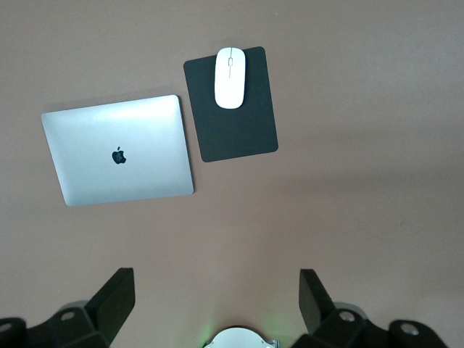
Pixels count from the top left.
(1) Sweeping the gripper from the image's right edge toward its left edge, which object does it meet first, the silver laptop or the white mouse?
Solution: the white mouse
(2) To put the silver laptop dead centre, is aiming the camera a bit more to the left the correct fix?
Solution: yes
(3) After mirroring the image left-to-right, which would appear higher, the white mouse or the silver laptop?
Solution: the white mouse
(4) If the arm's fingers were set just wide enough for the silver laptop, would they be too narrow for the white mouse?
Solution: no
